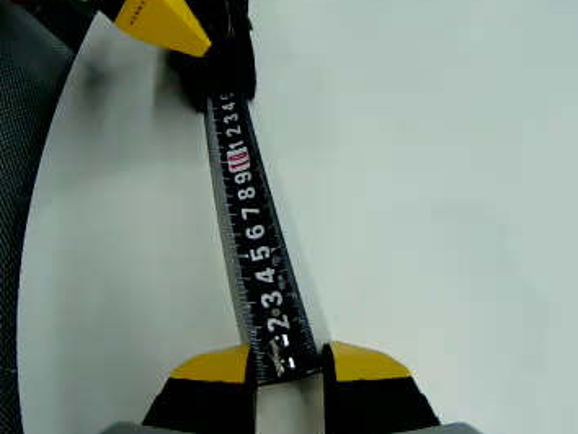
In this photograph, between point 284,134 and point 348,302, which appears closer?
point 348,302

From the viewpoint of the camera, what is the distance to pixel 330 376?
95 mm

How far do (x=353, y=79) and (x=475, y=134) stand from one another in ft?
0.276

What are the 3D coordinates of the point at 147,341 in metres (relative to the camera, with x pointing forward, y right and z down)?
(0.137, -0.062, 0.056)

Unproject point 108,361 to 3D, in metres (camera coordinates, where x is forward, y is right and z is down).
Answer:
(0.133, -0.082, 0.068)

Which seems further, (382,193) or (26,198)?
(26,198)

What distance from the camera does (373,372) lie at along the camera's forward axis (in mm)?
89

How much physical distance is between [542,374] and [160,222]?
7.80 inches

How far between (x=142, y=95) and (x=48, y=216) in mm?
105

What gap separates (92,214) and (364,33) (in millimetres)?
224

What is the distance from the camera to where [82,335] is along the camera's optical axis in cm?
13.9

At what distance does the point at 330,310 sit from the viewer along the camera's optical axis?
0.458ft

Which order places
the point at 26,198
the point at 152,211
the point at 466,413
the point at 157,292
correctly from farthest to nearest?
the point at 26,198 → the point at 152,211 → the point at 157,292 → the point at 466,413

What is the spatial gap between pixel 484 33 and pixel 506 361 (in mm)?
253

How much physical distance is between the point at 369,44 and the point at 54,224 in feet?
0.789

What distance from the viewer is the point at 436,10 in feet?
0.803

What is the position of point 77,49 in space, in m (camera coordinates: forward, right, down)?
(0.269, -0.215, -0.162)

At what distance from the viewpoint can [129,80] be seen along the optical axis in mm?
224

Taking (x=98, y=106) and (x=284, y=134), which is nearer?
(x=284, y=134)

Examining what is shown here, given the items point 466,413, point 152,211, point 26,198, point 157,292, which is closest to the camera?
point 466,413

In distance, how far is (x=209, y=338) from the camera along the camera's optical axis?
0.137 metres

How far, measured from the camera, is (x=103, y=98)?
0.218 meters

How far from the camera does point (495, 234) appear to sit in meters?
0.148
